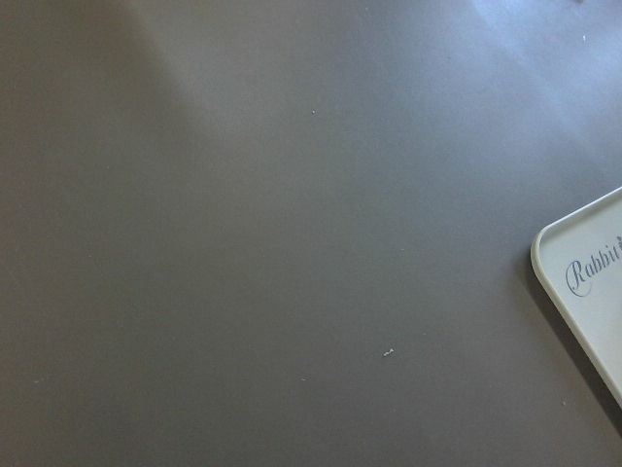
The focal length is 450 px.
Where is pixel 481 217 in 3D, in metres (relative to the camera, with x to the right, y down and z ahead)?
(0.138, -0.015, 0.367)

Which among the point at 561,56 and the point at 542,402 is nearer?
the point at 542,402

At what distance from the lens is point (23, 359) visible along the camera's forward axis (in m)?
0.241

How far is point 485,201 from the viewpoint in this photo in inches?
14.75

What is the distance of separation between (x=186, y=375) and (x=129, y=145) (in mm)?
157

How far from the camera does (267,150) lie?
33.6cm

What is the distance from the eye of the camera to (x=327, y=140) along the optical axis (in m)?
0.355

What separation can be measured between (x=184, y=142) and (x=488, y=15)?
36.3 centimetres

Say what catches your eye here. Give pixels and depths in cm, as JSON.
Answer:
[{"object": "tray", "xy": [599, 321], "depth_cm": 35.7}]

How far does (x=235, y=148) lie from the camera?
0.329 m

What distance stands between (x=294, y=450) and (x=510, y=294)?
199 mm

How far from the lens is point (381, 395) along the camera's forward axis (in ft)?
0.942

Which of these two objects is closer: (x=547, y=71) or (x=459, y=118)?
(x=459, y=118)

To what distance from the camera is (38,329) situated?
248 millimetres

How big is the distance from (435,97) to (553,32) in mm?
209

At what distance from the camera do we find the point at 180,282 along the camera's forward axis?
0.280 meters

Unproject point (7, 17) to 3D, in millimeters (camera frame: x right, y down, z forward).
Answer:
(-217, -155, 319)

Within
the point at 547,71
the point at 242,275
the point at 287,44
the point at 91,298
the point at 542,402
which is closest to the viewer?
the point at 91,298
